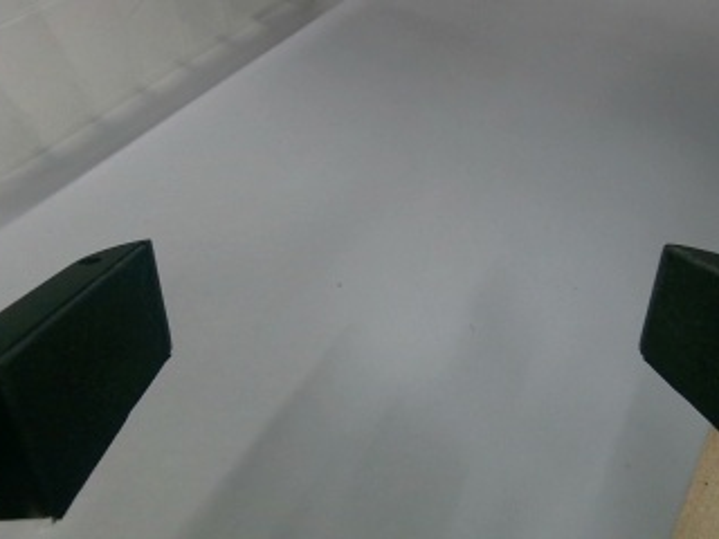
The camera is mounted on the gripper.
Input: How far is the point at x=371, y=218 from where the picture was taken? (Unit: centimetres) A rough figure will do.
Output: 18
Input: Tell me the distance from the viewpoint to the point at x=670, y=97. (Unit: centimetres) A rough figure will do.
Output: 22
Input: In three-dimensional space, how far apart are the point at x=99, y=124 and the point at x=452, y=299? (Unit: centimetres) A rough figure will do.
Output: 16
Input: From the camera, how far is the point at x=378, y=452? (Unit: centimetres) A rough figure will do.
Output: 13
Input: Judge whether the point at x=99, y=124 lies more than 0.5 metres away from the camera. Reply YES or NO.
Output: NO
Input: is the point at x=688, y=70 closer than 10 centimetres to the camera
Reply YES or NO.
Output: NO
